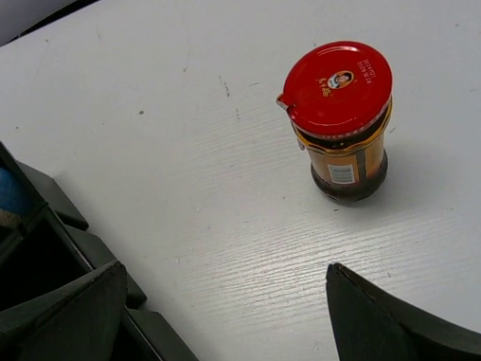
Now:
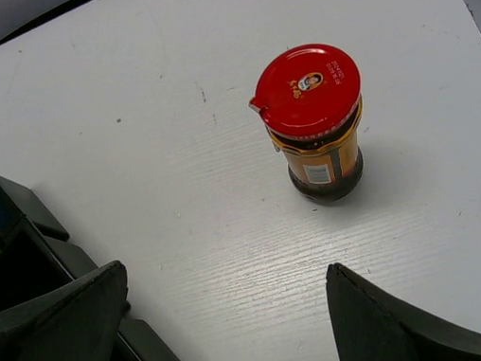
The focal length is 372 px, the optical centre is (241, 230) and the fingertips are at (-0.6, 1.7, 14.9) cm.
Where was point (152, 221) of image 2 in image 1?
[171, 214]
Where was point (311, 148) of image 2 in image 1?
[336, 147]
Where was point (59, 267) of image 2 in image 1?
[79, 256]
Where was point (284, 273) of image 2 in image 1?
[302, 272]
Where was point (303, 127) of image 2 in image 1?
[331, 126]
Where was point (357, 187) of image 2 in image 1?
[380, 188]
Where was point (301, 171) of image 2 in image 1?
[325, 171]
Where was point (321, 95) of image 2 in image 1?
[351, 94]
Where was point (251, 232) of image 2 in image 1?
[270, 230]
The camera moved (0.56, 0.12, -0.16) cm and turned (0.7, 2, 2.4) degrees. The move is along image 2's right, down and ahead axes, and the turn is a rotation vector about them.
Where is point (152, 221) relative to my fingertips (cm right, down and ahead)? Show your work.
Match in image 1: (171, 214)
Lens distortion: small
With the camera's turn undone = (171, 214) rotated by (-0.7, -2, -2.4) degrees = (157, 222)
Parallax in x = 157 - 152 = 5 px, too small to triangulate
Estimated depth ≈ 39.9 cm
Right of the camera = (x - centre x) * depth / focal length = (152 - 241) * 39.9 / 372 = -9.5 cm
Down from the camera = (y - centre y) * depth / focal length = (221 - 230) * 39.9 / 372 = -1.0 cm
From the fingertips = (right, down, depth) - fingertips = (-9.5, -1.0, 39.9) - (-0.6, 1.7, 14.9) = (-8.9, -2.7, 25.0) cm
If I closed now, would that point be between the fingertips? no
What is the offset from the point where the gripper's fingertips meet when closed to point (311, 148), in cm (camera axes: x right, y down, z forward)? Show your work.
Match in image 1: (336, 147)
Lens distortion: small
With the camera's turn undone = (336, 147) rotated by (-0.7, -2, -2.4) degrees = (319, 149)
Parallax in x = 319 - 311 = 8 px, too small to triangulate
Estimated depth ≈ 24.5 cm
Right of the camera = (x - centre x) * depth / focal length = (311 - 241) * 24.5 / 372 = 4.6 cm
Down from the camera = (y - centre y) * depth / focal length = (148 - 230) * 24.5 / 372 = -5.4 cm
From the fingertips = (right, down, depth) - fingertips = (4.6, -5.4, 24.5) - (-0.6, 1.7, 14.9) = (5.2, -7.1, 9.6) cm
If I closed now, would that point be between the fingertips? no
